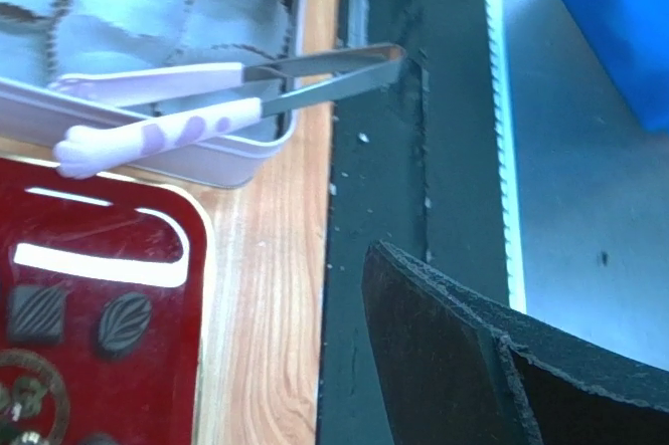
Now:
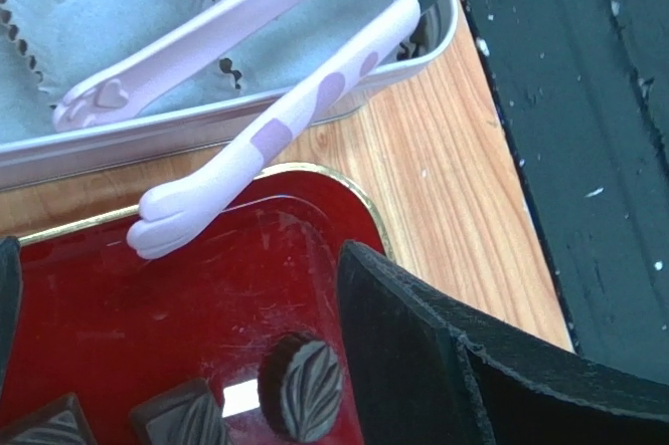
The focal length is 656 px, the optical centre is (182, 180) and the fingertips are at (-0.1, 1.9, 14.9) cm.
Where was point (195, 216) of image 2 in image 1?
[97, 153]
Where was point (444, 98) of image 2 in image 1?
[294, 207]
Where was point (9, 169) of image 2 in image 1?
[13, 105]
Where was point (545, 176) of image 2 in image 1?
[342, 281]
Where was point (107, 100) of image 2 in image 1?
[81, 94]
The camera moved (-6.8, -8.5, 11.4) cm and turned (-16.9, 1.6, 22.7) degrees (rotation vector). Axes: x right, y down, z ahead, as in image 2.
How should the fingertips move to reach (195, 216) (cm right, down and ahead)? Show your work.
Same point in image 1: (97, 153)
Lens distortion: small
With the camera's turn undone = (97, 153) rotated by (16.9, -1.6, -22.7) degrees = (31, -3)
Shift in y = -3 - 216 = -219 px
Pixels from centre = -3 - 180 = -183 px
Depth = (focal length * move down - pixels from centre * move ahead) / shift = (656 * (-8.5) - (-183) * 11.4) / (-219) = (-5576 - (-2086.2)) / (-219) = -3489.8 / (-219) = 15.9 cm
Right of the camera = (x - centre x) * depth / focal length = (195 - 182) * 15.9 / 656 = 0.3 cm
Down from the camera = (y - centre y) * depth / focal length = (216 - 180) * 15.9 / 656 = 0.9 cm
From the fingertips = (right, down, depth) - fingertips = (0.3, 0.9, 15.9) - (-0.1, 1.9, 14.9) = (0.4, -1.0, 1.0) cm
Would closing now pinch that exact spot? maybe
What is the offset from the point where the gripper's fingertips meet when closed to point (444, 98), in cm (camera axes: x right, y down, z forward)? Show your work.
Same point in image 1: (294, 207)
Lens distortion: small
With the camera's turn undone = (294, 207) rotated by (16.9, -1.6, -22.7) degrees = (243, -29)
Shift in x = 243 - 444 = -201 px
Pixels from centre = 243 - 182 = 61 px
Depth = (focal length * move right - pixels from centre * move ahead) / shift = (656 * (-6.8) - 61 * 11.4) / (-201) = (-4460.8 - 695.4) / (-201) = -5156.2 / (-201) = 25.7 cm
Right of the camera = (x - centre x) * depth / focal length = (444 - 182) * 25.7 / 656 = 10.3 cm
Down from the camera = (y - centre y) * depth / focal length = (98 - 180) * 25.7 / 656 = -3.2 cm
From the fingertips = (right, down, depth) - fingertips = (10.3, -3.2, 25.7) - (-0.1, 1.9, 14.9) = (10.4, -5.1, 10.8) cm
Would closing now pinch that exact spot? no
